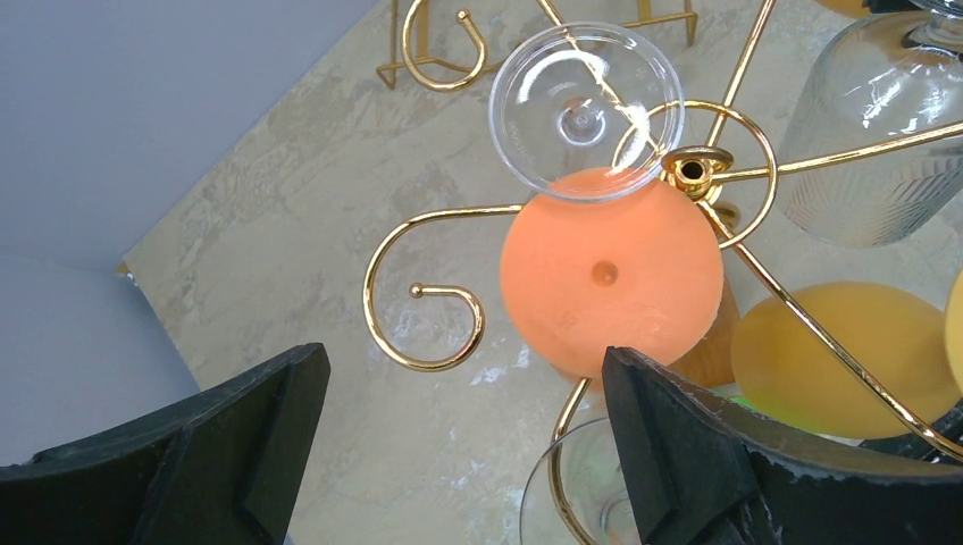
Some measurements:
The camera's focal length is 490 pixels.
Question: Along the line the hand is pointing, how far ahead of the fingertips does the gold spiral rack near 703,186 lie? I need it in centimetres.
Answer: 6 centimetres

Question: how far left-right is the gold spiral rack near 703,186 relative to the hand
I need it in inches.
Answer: right by 3 inches

